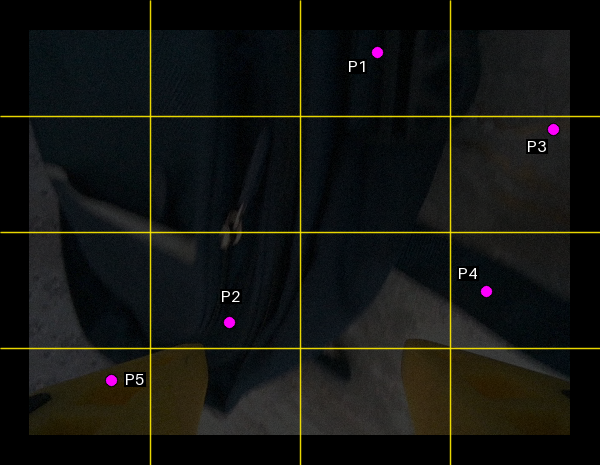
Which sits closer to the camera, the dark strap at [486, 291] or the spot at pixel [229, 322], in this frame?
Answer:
The dark strap at [486, 291]
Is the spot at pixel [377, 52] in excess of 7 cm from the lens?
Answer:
Yep
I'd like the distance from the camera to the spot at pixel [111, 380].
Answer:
Roughly 7.1 cm
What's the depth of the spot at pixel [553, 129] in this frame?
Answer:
Roughly 9.1 cm
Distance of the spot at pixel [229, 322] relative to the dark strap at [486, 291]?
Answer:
Roughly 10.9 cm
